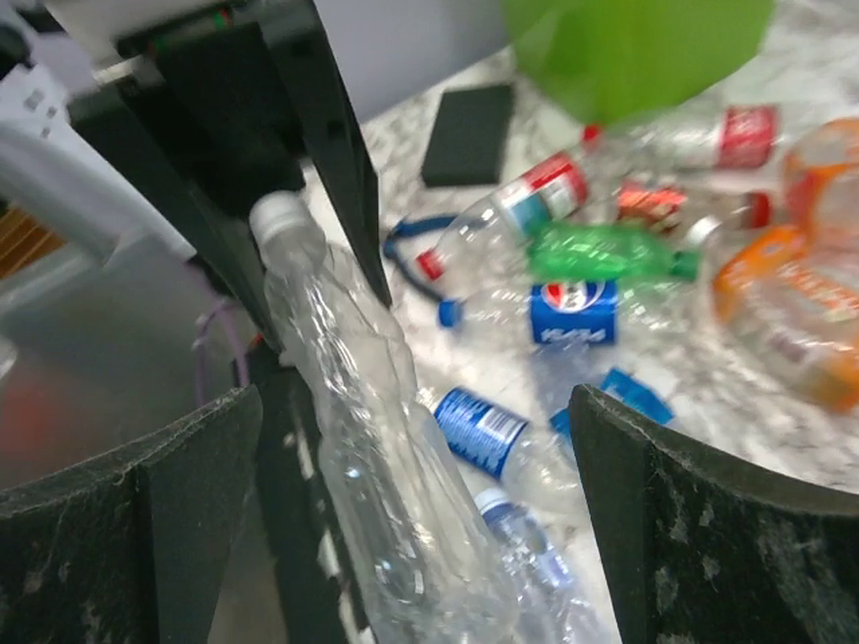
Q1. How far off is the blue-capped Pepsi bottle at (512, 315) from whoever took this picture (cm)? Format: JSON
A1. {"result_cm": 49.4}

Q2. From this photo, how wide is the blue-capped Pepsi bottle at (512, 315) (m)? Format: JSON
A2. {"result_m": 0.051}

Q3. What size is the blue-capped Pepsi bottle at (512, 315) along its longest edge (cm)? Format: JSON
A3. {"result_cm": 23.7}

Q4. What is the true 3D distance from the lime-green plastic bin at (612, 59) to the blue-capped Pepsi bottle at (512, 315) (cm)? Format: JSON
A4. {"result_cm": 28.0}

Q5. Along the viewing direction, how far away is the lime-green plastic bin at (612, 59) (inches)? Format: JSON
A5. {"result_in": 20.6}

